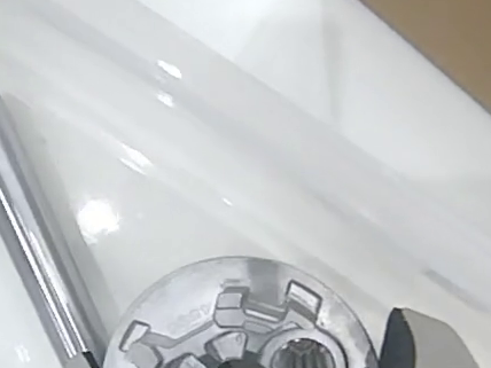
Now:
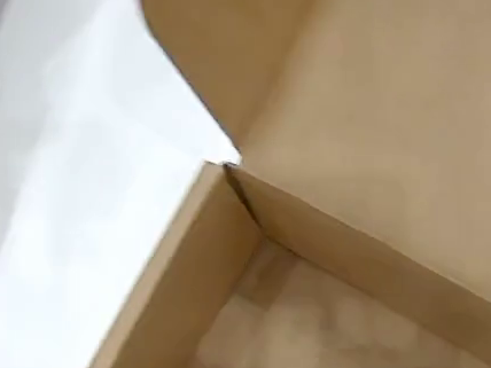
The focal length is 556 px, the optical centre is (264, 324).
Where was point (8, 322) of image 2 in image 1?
out of view
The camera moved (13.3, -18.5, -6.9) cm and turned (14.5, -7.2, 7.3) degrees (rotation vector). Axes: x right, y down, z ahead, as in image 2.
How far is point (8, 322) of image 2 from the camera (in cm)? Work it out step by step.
In image 1: out of view, so can't triangulate
Depth by eye ≈ 24.4 cm
